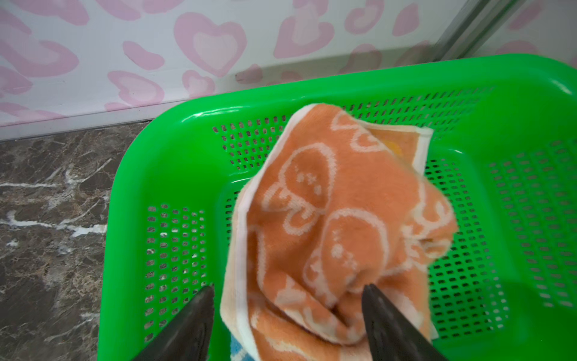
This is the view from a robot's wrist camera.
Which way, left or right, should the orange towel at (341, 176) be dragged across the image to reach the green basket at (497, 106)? right
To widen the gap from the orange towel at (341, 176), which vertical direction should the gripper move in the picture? down
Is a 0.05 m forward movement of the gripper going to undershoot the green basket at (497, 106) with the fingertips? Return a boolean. true
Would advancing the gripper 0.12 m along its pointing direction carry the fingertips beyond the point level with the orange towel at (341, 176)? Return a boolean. true
